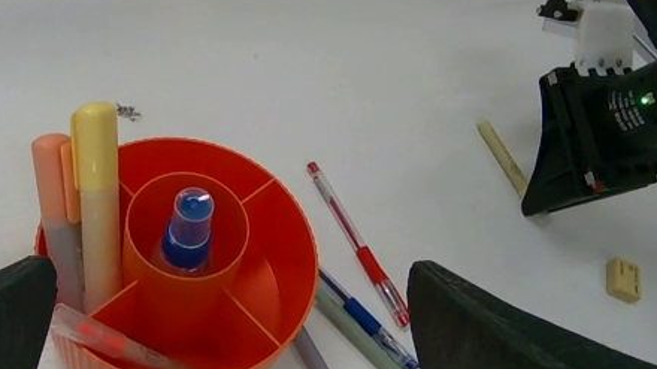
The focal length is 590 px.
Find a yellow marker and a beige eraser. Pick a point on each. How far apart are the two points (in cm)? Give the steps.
Yellow marker: pixel (94, 130), depth ≈ 27.6 cm
Beige eraser: pixel (621, 272), depth ≈ 47.4 cm
Offset in the image plane ≈ 39.0 cm
Depth offset = 47.4 − 27.6 = 19.8 cm
Straight-line distance = √(offset in the image plane² + depth offset²) = √(39.0² + 19.8²) = 43.7 cm
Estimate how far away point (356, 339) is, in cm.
39.6
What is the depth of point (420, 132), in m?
0.53
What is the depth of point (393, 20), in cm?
61.5
